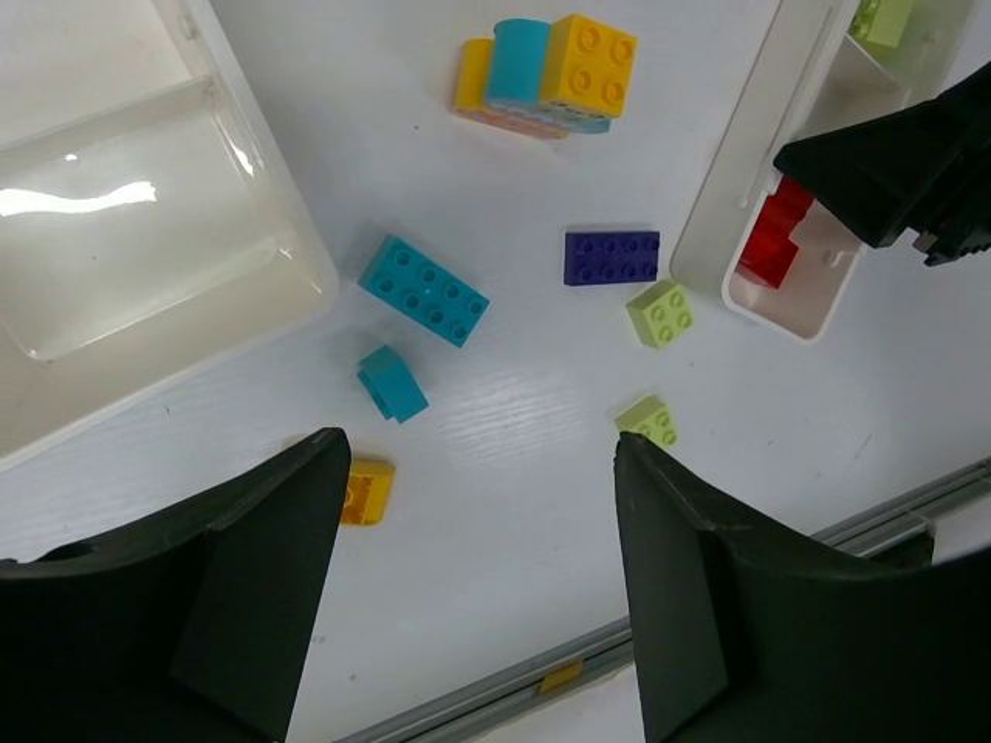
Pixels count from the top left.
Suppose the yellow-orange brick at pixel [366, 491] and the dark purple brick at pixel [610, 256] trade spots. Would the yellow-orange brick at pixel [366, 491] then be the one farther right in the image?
yes
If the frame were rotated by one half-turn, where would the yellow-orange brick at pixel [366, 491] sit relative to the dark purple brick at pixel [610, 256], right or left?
right
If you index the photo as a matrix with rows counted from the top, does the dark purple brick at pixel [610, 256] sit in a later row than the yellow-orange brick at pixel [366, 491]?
no
